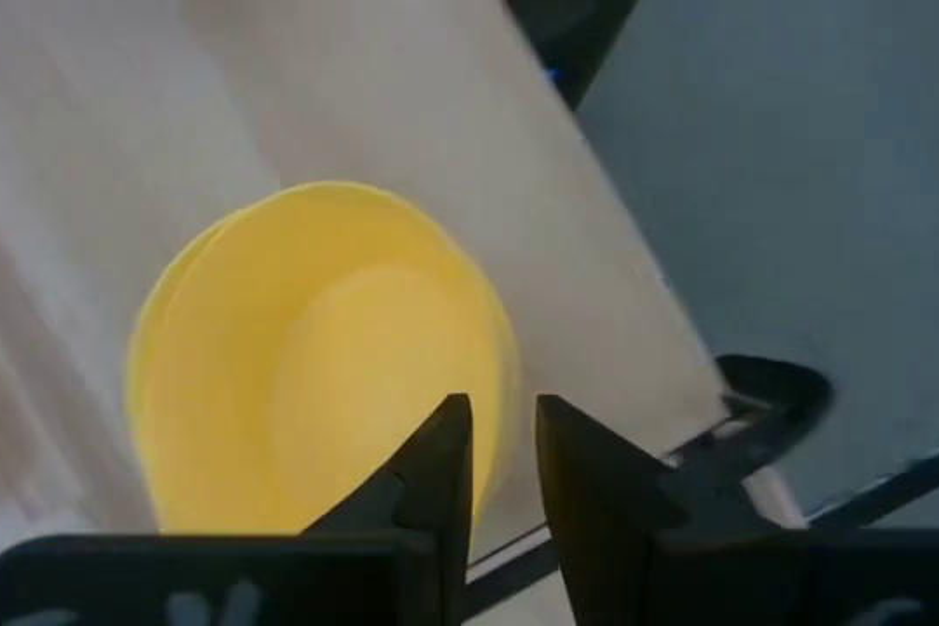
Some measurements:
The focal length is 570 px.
depth to the yellow bowl near (320, 320): 20 cm
the yellow bowl near (320, 320) offset left or right: left: 6 cm
